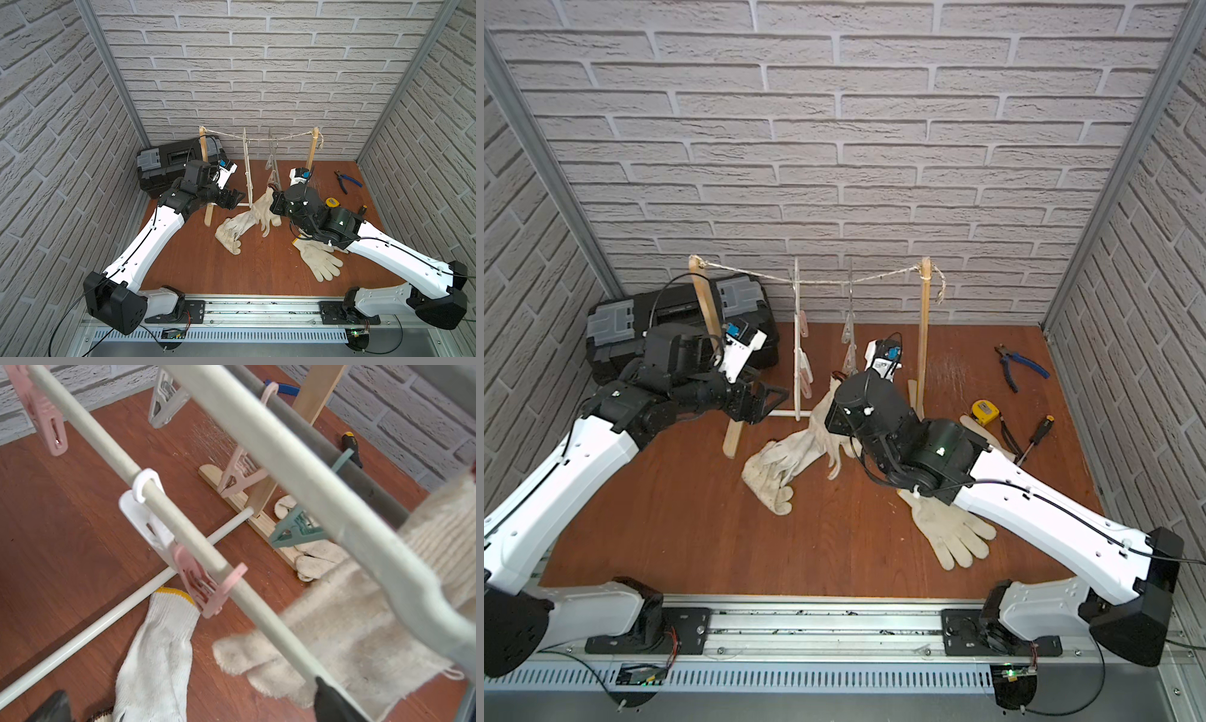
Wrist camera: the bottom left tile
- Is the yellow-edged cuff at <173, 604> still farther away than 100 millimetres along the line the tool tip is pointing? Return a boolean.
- true
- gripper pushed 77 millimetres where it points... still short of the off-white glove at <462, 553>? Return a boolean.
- false
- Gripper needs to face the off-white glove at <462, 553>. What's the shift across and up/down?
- 100 millimetres to the right, then 32 millimetres up
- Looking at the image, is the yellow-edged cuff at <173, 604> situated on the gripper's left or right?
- left
